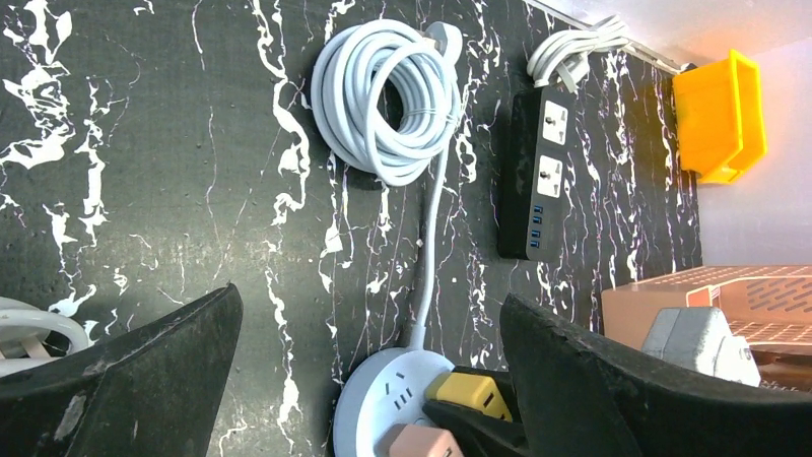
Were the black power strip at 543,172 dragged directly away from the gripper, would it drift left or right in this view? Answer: right
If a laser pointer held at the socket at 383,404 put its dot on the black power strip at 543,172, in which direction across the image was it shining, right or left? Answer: right
